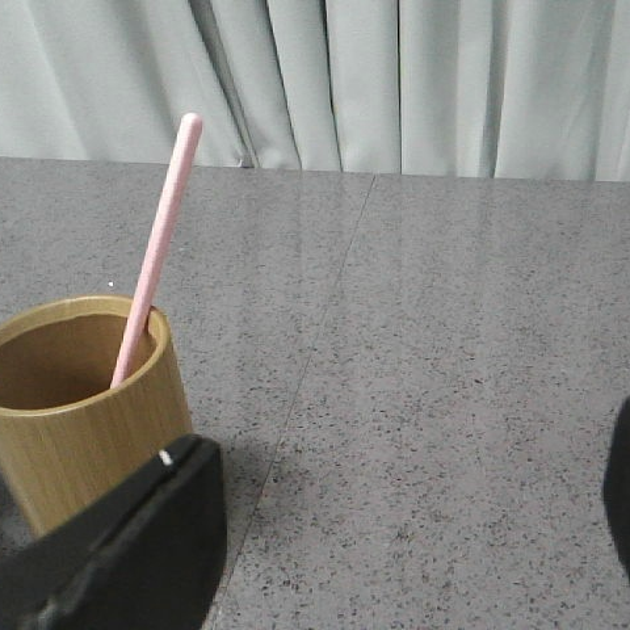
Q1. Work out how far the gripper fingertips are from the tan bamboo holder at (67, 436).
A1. 19 centimetres

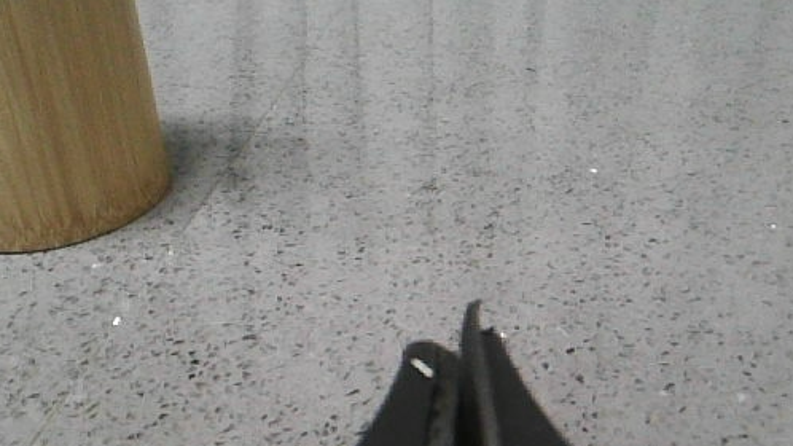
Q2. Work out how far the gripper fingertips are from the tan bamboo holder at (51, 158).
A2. 20 centimetres

